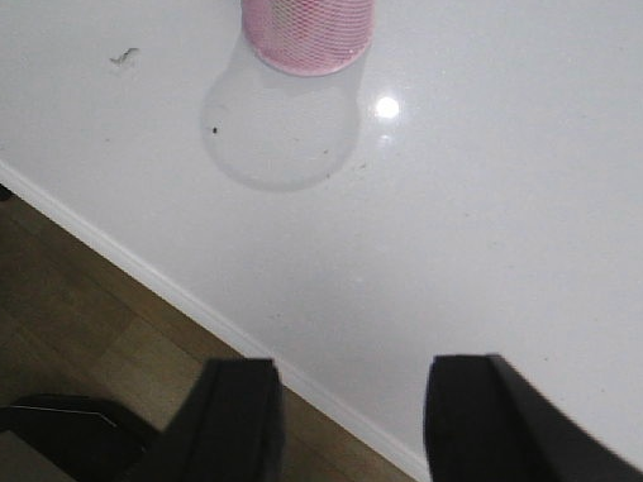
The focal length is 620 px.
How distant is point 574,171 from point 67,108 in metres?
0.297

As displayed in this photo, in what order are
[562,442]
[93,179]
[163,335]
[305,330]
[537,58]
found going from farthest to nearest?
[163,335]
[537,58]
[93,179]
[305,330]
[562,442]

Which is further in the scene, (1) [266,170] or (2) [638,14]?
(2) [638,14]

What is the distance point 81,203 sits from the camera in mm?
349

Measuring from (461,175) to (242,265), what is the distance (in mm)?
135

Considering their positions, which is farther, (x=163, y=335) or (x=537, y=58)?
(x=163, y=335)

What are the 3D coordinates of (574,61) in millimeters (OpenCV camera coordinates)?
(158, -112, 386)

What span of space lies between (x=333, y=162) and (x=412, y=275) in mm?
80

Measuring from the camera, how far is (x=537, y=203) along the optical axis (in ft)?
1.158

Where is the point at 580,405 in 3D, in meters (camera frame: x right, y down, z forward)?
(0.131, 0.083, 0.315)

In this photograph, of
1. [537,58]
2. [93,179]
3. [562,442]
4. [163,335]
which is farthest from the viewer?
[163,335]

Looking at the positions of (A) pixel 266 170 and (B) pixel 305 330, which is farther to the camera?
(A) pixel 266 170

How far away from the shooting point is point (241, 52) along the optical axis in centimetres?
38.5

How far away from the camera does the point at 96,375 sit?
1061 millimetres

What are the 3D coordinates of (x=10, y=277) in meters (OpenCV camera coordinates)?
(-0.544, 0.064, 1.120)

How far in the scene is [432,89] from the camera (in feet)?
1.242

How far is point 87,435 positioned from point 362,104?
2.722 ft

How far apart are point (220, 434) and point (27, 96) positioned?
343 mm

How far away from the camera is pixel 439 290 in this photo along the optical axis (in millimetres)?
335

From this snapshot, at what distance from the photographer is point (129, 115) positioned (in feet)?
1.210

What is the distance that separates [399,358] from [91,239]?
0.579 feet

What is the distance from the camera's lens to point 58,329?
108.8 centimetres

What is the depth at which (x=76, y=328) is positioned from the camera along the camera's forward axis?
3.573 ft
